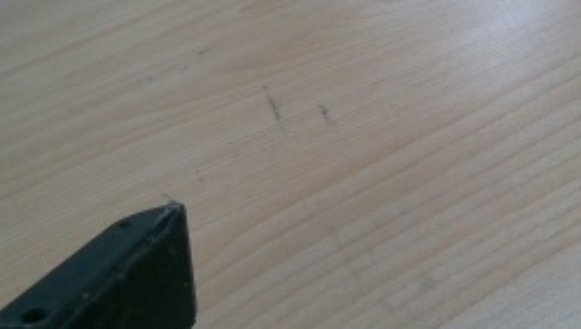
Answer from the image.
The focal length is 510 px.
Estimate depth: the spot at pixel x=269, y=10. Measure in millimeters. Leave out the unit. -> 317
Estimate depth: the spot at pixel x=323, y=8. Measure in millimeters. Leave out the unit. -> 302
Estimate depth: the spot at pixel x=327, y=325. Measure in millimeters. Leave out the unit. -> 174
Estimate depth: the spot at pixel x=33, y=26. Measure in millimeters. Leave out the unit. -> 392
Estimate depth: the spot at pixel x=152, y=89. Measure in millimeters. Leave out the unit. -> 298
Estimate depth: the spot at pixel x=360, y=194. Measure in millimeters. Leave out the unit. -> 206
